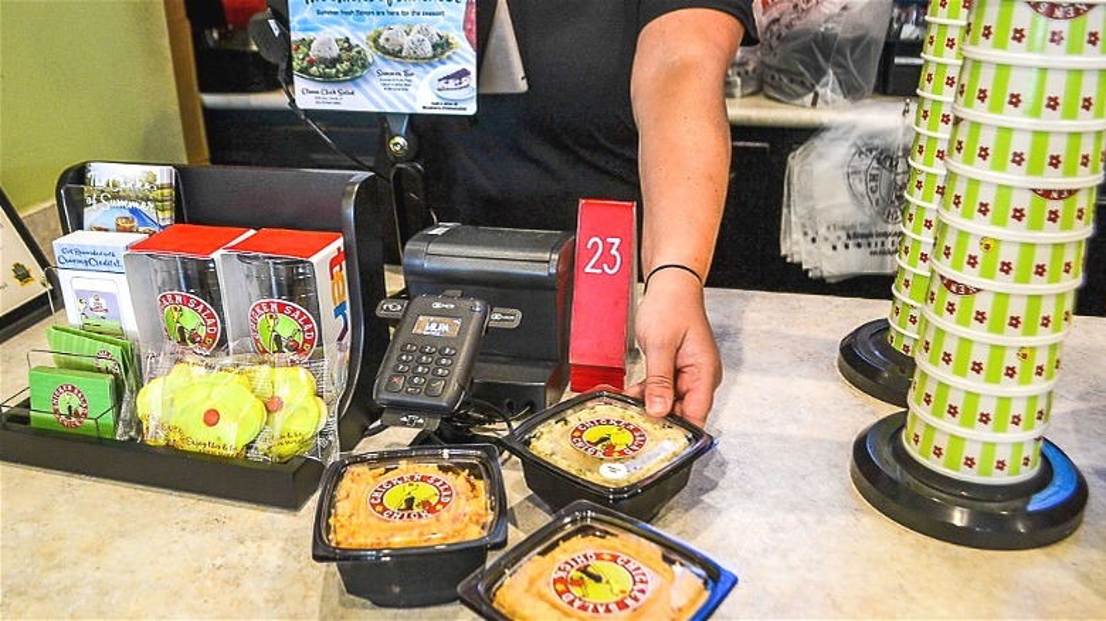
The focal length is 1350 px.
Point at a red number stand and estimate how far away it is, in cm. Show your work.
Position in the image: (603, 294)
Edge pixels: (593, 387), (610, 200)
Size in pixels = √((610 − 593)² + (387 − 200)²) = 188 px
True size ≈ 15.9 cm
Distance = focal length × true size ÷ size in pixels = 1350 × 15.9 ÷ 188 = 114.2 cm
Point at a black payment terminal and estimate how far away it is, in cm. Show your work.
Position in the image: (430, 359)
Edge pixels: (394, 424), (462, 298)
Size in pixels = √((462 − 394)² + (424 − 298)²) = 143 px
True size ≈ 10.9 cm
Distance = focal length × true size ÷ size in pixels = 1350 × 10.9 ÷ 143 = 102.9 cm
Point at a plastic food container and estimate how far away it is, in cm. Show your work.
Position in the image: (607, 454)
Edge pixels: (506, 445), (708, 450)
Size in pixels = √((708 − 506)² + (450 − 445)²) = 202 px
True size ≈ 14.9 cm
Distance = focal length × true size ÷ size in pixels = 1350 × 14.9 ÷ 202 = 99.6 cm
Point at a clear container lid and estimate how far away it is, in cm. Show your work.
Position in the image: (410, 502)
Edge pixels: (316, 516), (502, 488)
Size in pixels = √((502 − 316)² + (516 − 488)²) = 188 px
True size ≈ 13.1 cm
Distance = focal length × true size ÷ size in pixels = 1350 × 13.1 ÷ 188 = 94.1 cm
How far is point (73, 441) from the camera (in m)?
1.062
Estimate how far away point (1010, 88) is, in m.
0.906
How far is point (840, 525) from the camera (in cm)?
100.0
